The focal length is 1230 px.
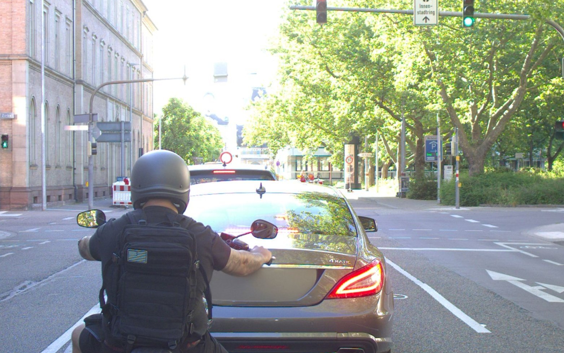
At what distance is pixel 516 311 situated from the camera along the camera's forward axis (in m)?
13.8

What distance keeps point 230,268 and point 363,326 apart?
282 centimetres

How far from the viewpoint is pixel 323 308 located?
794 centimetres

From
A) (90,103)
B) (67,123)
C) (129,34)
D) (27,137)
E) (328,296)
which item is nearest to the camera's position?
(328,296)

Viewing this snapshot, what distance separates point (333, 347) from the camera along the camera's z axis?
7986 mm

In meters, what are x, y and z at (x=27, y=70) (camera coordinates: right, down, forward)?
(-9.94, -4.11, 48.18)

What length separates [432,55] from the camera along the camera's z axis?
5527cm

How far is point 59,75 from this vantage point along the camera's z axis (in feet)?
175

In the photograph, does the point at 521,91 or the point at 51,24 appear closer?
the point at 51,24

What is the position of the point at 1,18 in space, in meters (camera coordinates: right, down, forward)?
(-11.12, -6.20, 48.82)

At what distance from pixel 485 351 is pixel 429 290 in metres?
5.39

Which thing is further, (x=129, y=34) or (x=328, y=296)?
(x=129, y=34)

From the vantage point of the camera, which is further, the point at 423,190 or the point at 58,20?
the point at 423,190

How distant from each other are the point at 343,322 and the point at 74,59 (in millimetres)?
50548

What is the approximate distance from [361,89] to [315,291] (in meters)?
65.3

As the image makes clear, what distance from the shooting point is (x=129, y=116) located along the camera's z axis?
7614cm

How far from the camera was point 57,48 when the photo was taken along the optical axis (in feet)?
176

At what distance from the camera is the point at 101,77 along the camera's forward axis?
210 feet

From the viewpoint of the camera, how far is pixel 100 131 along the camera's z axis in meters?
63.6

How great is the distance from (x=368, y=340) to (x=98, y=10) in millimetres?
56761

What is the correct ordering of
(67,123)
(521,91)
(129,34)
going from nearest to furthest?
(67,123) < (521,91) < (129,34)

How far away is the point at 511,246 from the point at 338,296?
19.6 meters

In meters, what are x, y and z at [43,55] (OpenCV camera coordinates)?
(-9.80, -4.94, 50.63)
